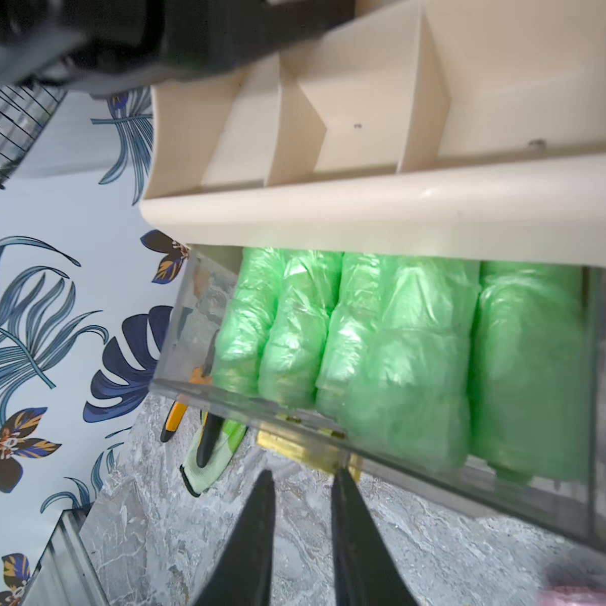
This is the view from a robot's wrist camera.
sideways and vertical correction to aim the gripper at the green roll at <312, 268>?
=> That's 0.2 centimetres right and 3.4 centimetres up.
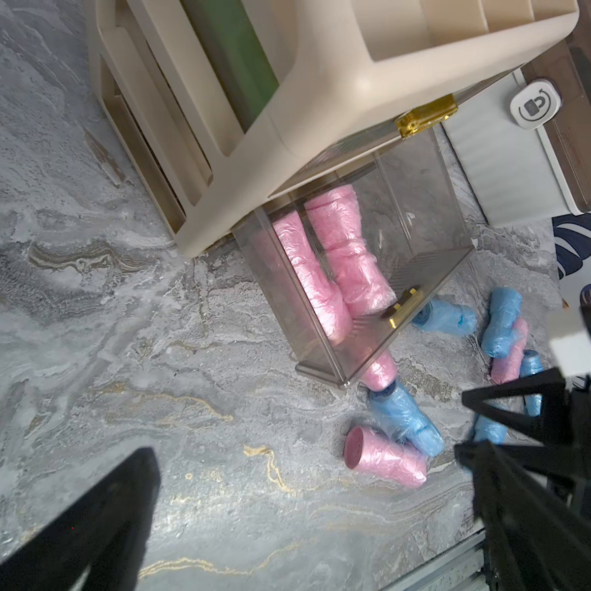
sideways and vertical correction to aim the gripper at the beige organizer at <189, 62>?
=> That's 5.9 centimetres left and 10.3 centimetres up.
